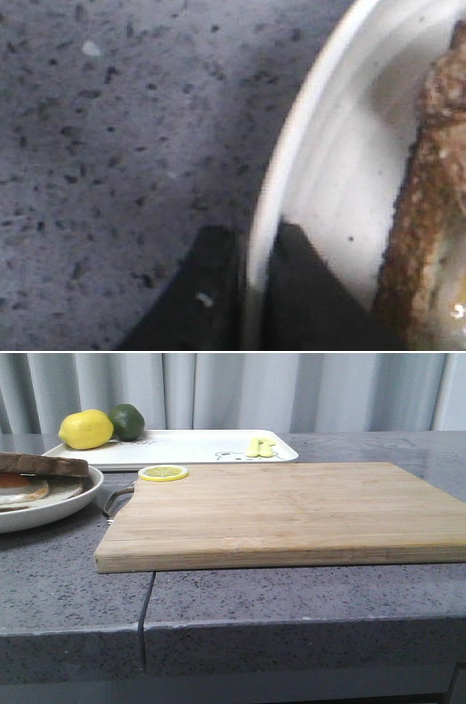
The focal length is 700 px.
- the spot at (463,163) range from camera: 11.8 cm.
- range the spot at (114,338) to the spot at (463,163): 7.1 cm.
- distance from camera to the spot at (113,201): 13.5 cm.
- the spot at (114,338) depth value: 13.6 cm.
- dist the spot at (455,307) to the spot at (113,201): 6.6 cm.
